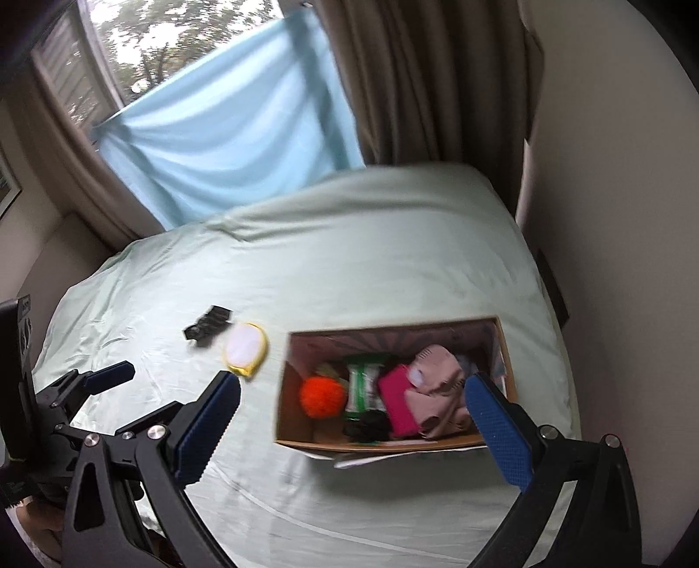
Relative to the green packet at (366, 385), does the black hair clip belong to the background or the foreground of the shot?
The background.

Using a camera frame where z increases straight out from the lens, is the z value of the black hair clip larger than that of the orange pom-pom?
Yes.

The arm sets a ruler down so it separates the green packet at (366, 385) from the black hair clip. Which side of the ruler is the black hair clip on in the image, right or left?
Left.

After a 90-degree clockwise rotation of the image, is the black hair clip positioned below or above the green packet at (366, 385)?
Above.

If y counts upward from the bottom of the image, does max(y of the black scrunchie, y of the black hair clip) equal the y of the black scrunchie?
No.

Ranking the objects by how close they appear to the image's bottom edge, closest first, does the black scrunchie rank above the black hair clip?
Yes.

